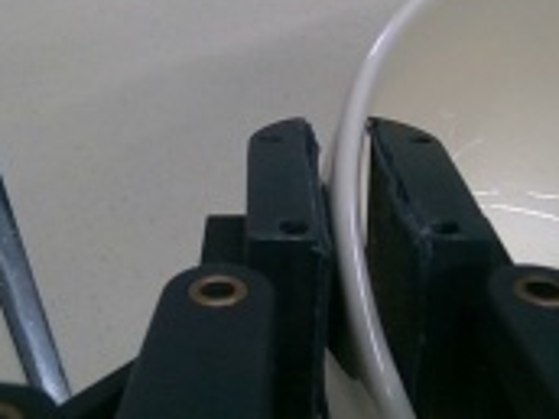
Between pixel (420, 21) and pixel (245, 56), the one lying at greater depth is pixel (245, 56).
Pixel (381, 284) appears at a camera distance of 8.9 centimetres.
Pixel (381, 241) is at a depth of 8.9 centimetres.
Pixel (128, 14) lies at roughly 18.1 centimetres from the camera.
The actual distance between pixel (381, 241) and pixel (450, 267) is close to 1.6 centimetres.
